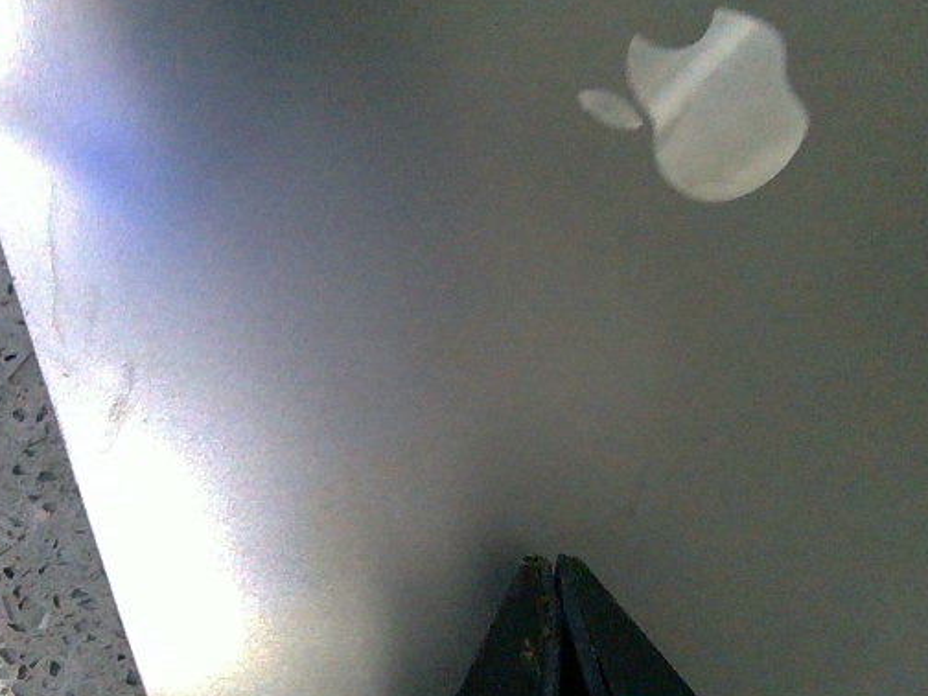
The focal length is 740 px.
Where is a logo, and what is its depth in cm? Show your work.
Location: (720, 104)
Edges: (649, 41), (783, 167)
Span in the image = sqrt((783 - 649)**2 + (167 - 41)**2) = 184 px
True span ~ 2.8 cm
Distance = focal length * true span / span in the image = 740 * 2.8 / 184 = 11.3 cm
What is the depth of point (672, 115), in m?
0.109
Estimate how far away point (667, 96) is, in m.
0.109
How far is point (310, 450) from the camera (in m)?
0.099
